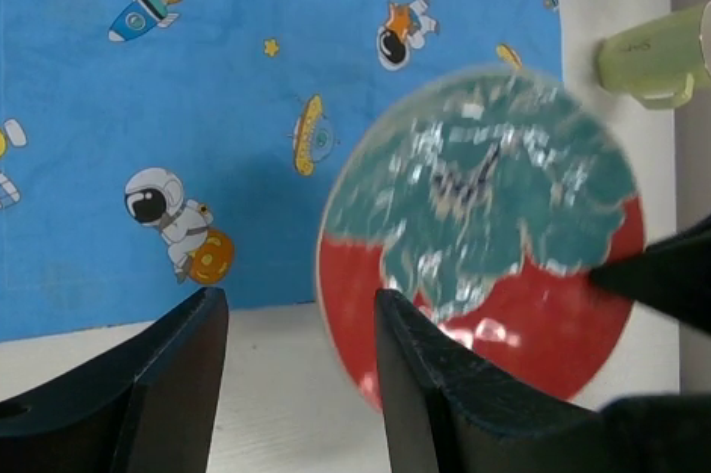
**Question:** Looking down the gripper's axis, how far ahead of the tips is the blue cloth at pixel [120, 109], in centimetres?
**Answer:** 19.1 centimetres.

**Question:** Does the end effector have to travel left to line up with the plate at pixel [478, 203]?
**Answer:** No.

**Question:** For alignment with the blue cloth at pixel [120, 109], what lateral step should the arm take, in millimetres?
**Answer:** 110 millimetres left.

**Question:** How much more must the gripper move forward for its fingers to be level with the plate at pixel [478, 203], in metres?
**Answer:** 0.148 metres.

